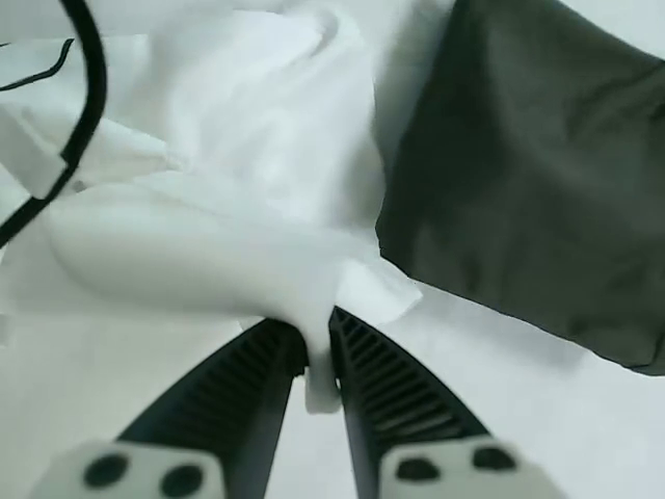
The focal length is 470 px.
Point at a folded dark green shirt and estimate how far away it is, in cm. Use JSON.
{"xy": [530, 177], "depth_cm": 19.9}
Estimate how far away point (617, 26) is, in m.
0.26
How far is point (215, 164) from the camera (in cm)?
21.5
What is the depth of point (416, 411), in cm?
9.0
